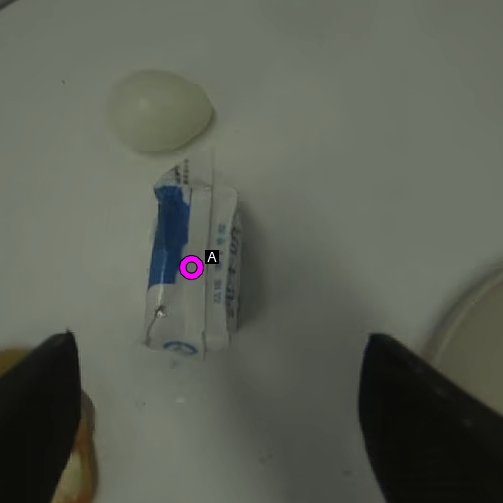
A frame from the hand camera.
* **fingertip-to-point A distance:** 85mm.
